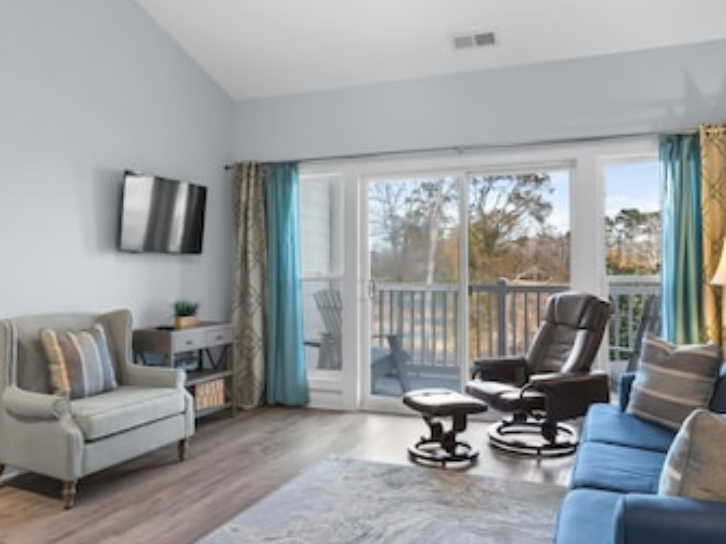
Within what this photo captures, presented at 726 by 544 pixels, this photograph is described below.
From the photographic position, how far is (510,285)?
4989 mm

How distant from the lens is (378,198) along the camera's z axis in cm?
537

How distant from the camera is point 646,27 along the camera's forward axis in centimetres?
429

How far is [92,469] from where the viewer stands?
10.6ft

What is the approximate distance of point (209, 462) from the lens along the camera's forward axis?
3.93 meters

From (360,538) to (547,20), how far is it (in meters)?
3.47

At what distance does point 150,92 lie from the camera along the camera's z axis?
15.4 feet

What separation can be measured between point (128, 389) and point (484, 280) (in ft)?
8.98

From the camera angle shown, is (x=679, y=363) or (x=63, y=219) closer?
(x=679, y=363)

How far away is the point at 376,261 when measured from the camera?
17.7ft

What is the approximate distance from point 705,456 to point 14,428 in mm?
3220

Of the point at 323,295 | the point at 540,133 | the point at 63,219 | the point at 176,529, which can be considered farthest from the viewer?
the point at 323,295

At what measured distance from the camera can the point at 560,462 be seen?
3961 mm

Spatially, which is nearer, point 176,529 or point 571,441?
point 176,529

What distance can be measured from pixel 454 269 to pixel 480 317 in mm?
425

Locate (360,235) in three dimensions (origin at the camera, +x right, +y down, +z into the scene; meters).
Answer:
(-0.03, -0.31, 5.38)

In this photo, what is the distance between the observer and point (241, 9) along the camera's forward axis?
4.56m

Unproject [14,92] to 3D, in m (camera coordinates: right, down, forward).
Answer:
(-2.05, -1.06, 3.63)

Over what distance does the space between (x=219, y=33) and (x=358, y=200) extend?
1.71 m

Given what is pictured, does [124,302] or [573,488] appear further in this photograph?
[124,302]

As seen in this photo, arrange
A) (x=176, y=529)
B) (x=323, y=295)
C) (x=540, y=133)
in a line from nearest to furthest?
1. (x=176, y=529)
2. (x=540, y=133)
3. (x=323, y=295)

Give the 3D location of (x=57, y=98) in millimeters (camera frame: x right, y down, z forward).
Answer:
(-1931, -1093, 3919)

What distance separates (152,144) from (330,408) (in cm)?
259
